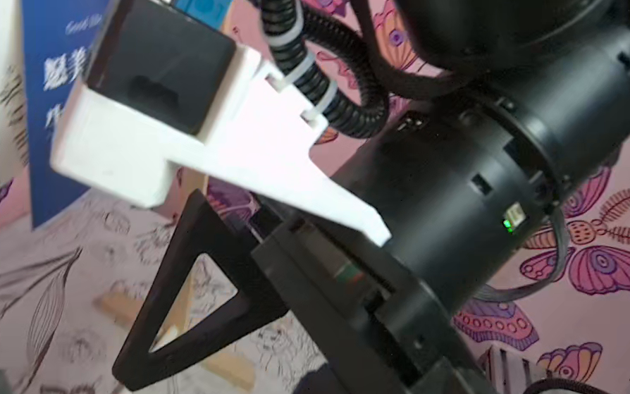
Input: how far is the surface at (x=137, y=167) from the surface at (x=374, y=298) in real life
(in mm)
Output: around 69 mm
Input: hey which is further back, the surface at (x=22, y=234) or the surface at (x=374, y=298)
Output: the surface at (x=22, y=234)
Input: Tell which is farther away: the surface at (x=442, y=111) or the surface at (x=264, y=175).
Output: the surface at (x=442, y=111)
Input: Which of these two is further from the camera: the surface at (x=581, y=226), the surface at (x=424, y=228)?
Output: the surface at (x=581, y=226)
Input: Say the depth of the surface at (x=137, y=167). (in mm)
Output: around 108 mm
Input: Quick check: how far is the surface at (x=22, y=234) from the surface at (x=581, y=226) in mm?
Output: around 788 mm
